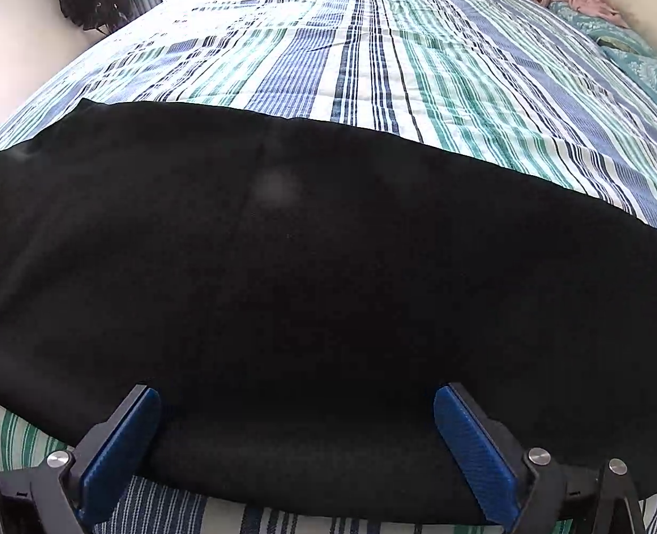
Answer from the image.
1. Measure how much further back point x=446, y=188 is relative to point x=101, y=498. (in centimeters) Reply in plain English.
Point x=446, y=188 is 9.4 centimeters farther back.
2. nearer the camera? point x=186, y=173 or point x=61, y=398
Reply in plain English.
That's point x=61, y=398.
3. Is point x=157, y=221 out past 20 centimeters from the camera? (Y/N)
N
